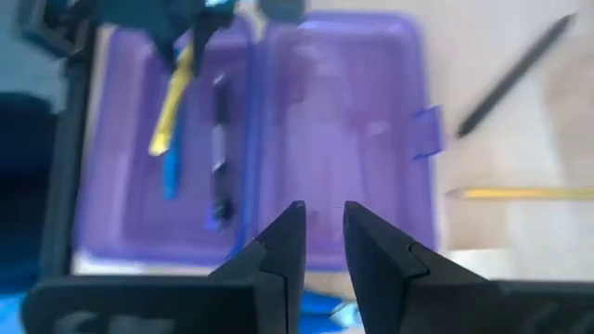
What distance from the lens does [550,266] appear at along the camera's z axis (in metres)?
0.22

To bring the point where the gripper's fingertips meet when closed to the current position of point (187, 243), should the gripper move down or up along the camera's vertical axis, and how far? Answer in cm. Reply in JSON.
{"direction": "down", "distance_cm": 4.7}

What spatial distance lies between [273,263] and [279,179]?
19.9 cm

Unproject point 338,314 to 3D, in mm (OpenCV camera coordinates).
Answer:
(32, 114, 230)

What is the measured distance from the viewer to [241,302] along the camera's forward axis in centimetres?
3.4

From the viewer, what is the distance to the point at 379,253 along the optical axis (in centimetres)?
7.2

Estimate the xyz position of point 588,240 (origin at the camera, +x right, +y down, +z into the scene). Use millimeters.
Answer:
(219, 55, 223)

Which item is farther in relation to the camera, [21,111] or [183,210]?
[21,111]

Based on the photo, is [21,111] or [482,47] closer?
[482,47]

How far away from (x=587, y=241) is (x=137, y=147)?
38.0 cm

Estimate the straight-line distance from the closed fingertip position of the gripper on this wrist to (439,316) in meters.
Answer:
0.06

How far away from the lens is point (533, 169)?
0.782 feet

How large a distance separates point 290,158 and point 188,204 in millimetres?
99

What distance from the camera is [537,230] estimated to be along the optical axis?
0.23 m

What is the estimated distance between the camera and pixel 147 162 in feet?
0.91

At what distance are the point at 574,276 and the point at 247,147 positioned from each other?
27.1cm

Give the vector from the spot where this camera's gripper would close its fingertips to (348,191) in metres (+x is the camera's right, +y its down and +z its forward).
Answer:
(0.033, 0.002, 0.143)

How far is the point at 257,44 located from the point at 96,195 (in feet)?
0.66

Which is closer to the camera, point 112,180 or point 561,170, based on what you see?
point 561,170

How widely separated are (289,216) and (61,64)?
1.145 ft

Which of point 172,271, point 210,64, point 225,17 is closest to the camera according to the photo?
point 225,17

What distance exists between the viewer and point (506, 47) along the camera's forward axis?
26.2 cm

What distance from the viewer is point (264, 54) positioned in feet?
0.95

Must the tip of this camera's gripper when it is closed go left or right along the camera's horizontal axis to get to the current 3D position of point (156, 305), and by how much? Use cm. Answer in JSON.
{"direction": "left", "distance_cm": 2.7}

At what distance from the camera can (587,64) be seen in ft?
0.82

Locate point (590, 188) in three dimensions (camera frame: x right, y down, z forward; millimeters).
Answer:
(227, 17, 230)

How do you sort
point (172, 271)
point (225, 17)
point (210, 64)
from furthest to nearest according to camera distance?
point (210, 64)
point (172, 271)
point (225, 17)
